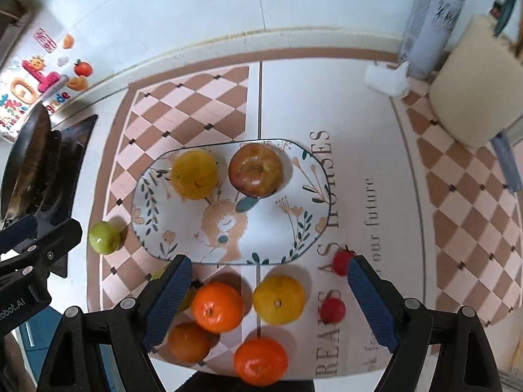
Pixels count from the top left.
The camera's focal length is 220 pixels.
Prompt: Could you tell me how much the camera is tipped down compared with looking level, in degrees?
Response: 71

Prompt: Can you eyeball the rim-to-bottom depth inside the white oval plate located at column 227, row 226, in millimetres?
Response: 20

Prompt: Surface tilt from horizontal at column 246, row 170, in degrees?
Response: 11

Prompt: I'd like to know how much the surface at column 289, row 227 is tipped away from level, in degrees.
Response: 9

